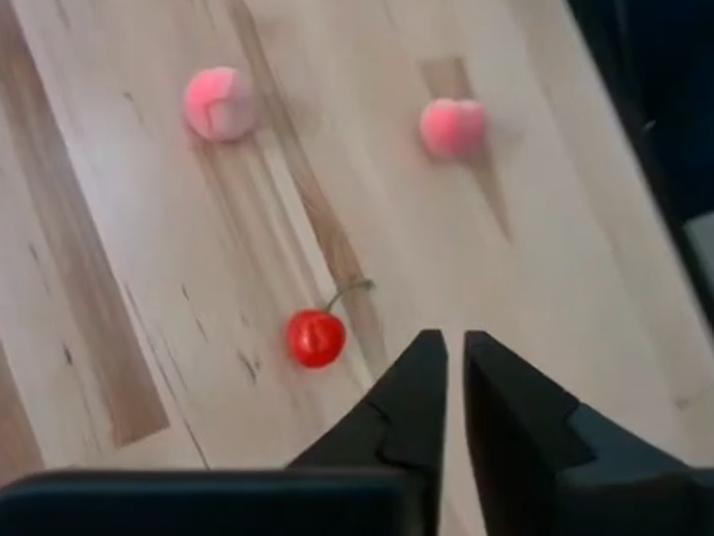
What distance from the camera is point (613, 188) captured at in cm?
34.3

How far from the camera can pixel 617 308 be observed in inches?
12.72

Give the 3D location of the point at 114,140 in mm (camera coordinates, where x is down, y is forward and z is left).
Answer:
(-55, 249, 104)

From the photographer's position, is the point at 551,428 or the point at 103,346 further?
the point at 103,346

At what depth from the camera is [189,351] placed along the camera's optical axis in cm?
24.0

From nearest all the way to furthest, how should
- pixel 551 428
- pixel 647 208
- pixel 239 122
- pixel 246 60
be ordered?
pixel 551 428, pixel 239 122, pixel 246 60, pixel 647 208

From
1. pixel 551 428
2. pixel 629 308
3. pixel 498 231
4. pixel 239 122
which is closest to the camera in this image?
pixel 551 428

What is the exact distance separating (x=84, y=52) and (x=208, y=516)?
266 mm

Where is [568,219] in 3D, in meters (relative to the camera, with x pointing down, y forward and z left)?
(-0.030, 0.325, -0.128)

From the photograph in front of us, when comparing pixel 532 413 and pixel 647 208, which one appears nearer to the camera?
pixel 532 413

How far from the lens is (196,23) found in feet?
0.896

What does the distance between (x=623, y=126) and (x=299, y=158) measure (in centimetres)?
22.8

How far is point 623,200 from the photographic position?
344mm

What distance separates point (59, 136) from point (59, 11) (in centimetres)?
5.9

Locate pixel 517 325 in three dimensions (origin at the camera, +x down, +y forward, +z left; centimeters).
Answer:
(3.1, 29.7, -8.8)

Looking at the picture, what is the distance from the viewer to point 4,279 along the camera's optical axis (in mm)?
225

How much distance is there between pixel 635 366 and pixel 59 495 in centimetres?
34.2

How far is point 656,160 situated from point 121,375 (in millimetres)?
346

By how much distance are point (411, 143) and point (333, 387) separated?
135 millimetres

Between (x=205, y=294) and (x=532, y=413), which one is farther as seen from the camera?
(x=205, y=294)

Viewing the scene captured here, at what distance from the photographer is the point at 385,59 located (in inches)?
12.01

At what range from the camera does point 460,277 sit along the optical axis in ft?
0.956

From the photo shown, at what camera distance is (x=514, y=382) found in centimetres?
7.9
